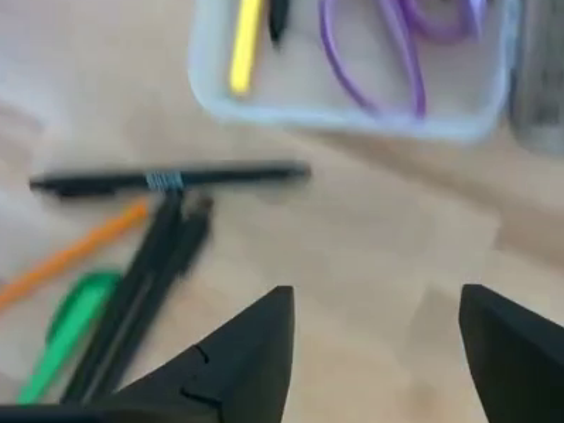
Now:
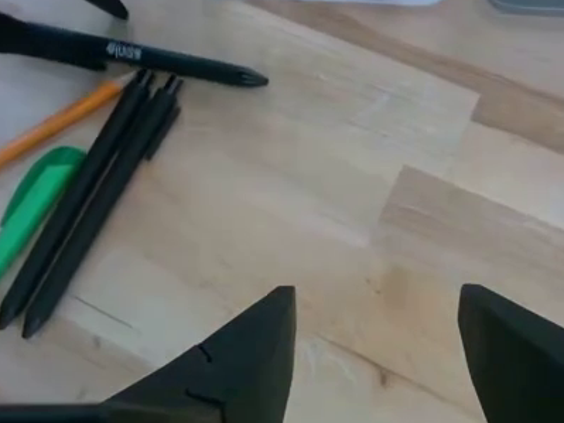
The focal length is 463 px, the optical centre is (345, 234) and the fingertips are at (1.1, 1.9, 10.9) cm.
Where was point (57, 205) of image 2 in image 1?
[96, 325]
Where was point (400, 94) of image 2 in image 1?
[428, 217]
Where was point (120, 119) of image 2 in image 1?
[155, 241]
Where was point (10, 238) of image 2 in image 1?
[54, 355]
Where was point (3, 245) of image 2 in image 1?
[48, 361]
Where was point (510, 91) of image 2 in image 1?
[534, 214]
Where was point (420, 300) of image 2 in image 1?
[445, 412]
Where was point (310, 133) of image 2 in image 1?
[341, 253]
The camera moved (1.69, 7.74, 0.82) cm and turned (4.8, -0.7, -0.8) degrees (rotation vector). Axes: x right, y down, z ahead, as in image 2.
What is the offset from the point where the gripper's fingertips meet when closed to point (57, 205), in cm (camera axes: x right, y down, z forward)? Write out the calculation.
In image 1: (96, 325)
Lens distortion: small
Without the rotation = (96, 325) rotated by (-4.8, 0.7, 0.8) degrees = (97, 362)
Shift in y = 362 − 205 = 157 px
Pixels from centre = 362 − 234 = 128 px
Depth = (focal length × move down − pixels from centre × move ahead) ÷ shift = (463 × 7.74 − 128 × 0.82) ÷ 157 = (3583.62 − 104.96) ÷ 157 = 3478.66 ÷ 157 = 22.2 cm
Right of the camera ≈ -14.0 cm
Down from the camera ≈ -1.4 cm
Offset = (right, down, depth) − fingertips = (-14.0, -1.4, 22.2) − (1.1, 1.9, 10.9) = (-15.1, -3.3, 11.3) cm
Between the fingers? no
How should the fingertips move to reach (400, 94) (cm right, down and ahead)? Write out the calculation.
In image 1: (428, 217)
Lens distortion: small
Without the rotation = (428, 217) rotated by (-4.8, 0.7, 0.8) degrees = (434, 257)
Shift in y = 257 − 94 = 163 px
Pixels from centre = 257 − 234 = 23 px
Depth = (focal length × move down − pixels from centre × move ahead) ÷ shift = (463 × 7.74 − 23 × 0.82) ÷ 163 = (3583.62 − 18.86) ÷ 163 = 3564.76 ÷ 163 = 21.9 cm
Right of the camera = (x − centre x) × depth ÷ focal length = (400 − 345) × 21.9 ÷ 463 = 2.6 cm
Down from the camera = (y − centre y) × depth ÷ focal length = (94 − 234) × 21.9 ÷ 463 = -6.6 cm
Offset = (right, down, depth) − fingertips = (2.6, -6.6, 21.9) − (1.1, 1.9, 10.9) = (1.5, -8.5, 11.0) cm
Between the fingers? no
